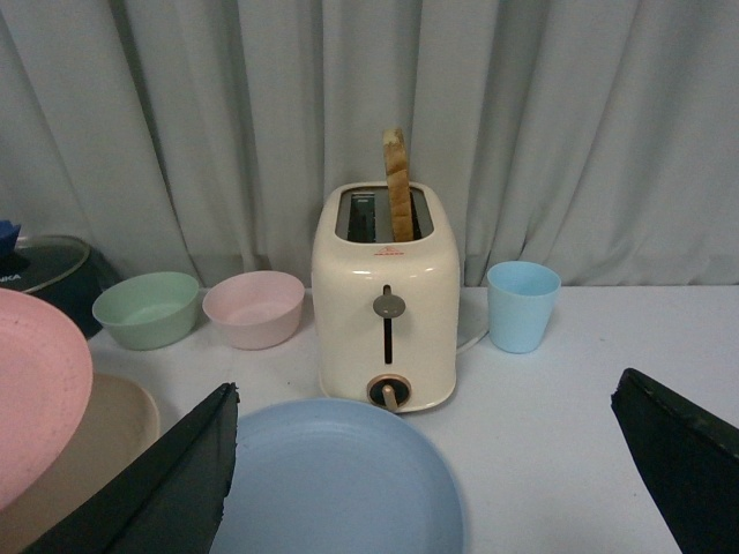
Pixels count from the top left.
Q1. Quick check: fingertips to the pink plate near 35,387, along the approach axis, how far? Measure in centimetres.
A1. 17.2 cm

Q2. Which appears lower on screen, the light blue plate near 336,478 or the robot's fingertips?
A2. the light blue plate near 336,478

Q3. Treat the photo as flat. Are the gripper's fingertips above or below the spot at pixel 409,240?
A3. below

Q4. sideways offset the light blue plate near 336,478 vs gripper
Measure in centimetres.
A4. left: 3.6 cm

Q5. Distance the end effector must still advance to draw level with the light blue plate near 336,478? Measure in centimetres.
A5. 16.6 cm

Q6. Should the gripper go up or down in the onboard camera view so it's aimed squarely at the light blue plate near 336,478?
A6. down

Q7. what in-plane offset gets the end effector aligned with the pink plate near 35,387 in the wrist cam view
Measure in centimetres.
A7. left: 25.2 cm and down: 16.2 cm

